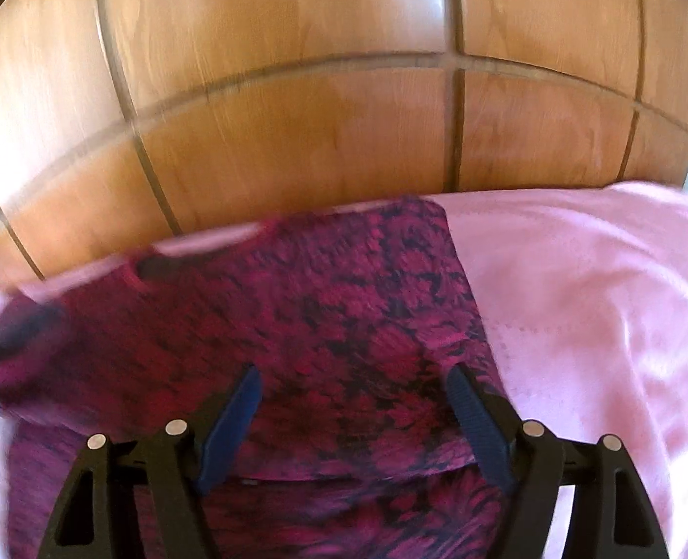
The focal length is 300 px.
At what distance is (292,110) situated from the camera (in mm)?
296

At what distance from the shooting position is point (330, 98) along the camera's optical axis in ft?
0.958

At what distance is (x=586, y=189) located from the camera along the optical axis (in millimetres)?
361

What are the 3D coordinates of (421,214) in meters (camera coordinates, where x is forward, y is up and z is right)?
(0.206, 0.046, 0.054)

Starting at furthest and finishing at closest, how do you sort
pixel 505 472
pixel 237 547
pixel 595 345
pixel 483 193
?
1. pixel 483 193
2. pixel 595 345
3. pixel 237 547
4. pixel 505 472

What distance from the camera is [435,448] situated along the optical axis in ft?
0.353

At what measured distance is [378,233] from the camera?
0.200 metres

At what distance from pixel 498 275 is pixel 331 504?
19.9 centimetres

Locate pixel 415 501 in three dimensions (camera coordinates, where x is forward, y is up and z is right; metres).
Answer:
(0.100, -0.092, 0.029)

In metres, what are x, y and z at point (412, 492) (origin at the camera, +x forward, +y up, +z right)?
(0.103, -0.089, 0.028)

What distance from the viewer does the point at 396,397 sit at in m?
0.129

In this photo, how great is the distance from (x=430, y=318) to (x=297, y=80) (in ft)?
0.907

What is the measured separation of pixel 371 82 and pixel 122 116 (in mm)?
286

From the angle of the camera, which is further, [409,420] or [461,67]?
[461,67]

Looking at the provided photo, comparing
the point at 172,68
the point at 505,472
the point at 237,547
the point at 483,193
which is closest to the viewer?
the point at 505,472

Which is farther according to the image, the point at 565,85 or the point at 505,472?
the point at 565,85

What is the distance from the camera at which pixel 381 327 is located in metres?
0.158

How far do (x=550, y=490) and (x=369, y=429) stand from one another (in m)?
0.084

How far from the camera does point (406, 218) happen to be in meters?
0.205

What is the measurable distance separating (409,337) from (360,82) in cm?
27.6

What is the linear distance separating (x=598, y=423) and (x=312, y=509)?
0.158m

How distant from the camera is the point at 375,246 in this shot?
194 millimetres
